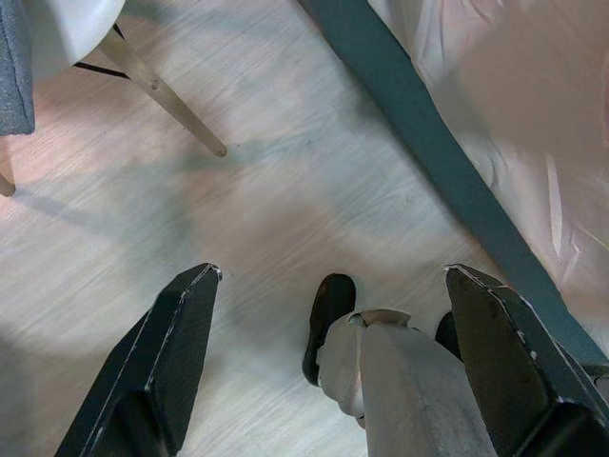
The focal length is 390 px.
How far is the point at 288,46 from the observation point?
691 millimetres

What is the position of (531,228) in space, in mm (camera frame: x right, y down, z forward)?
(260, 2, 450)

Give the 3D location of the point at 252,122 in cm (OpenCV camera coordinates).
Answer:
(-9.7, -18.4, 67.8)

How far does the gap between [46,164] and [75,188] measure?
2.61 inches

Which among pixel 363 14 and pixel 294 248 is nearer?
pixel 363 14

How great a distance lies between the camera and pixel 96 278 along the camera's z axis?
0.651 metres

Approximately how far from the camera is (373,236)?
2.217 feet

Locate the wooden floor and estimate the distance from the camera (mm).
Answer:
(237, 189), 668 mm

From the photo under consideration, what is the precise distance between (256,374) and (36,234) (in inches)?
17.32

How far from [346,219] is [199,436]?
1.449 ft

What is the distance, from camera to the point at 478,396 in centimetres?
8.9

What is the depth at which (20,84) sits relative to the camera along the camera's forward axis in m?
0.218

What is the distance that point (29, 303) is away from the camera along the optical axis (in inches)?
25.41

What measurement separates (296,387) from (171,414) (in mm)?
626

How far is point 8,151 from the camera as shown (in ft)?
2.166

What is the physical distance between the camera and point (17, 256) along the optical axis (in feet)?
2.128

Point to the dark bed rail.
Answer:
(428,142)

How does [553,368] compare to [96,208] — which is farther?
[96,208]

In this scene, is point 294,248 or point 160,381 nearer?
point 160,381
